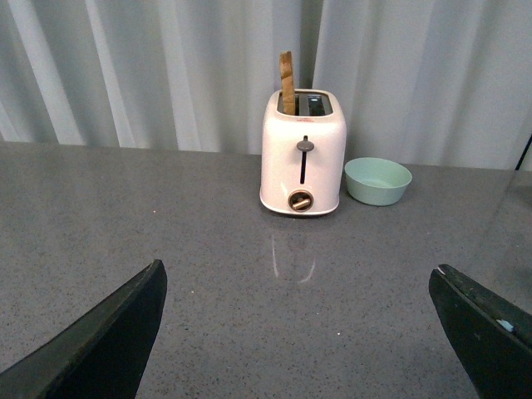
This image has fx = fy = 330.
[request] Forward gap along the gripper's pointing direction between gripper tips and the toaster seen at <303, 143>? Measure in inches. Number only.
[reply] 14.2
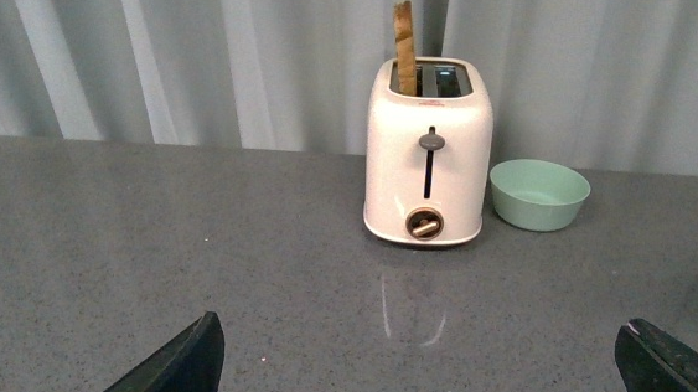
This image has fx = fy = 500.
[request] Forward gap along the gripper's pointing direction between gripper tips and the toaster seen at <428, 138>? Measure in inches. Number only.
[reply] 14.4
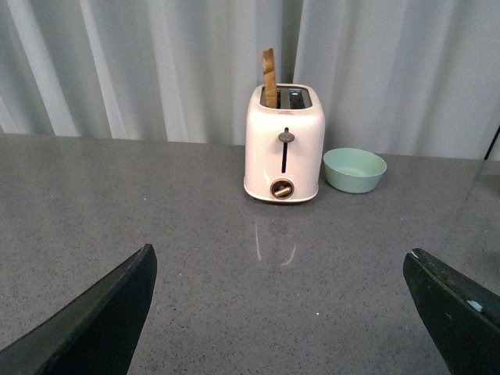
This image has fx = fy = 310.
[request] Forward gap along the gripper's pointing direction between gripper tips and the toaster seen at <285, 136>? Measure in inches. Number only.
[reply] 14.0
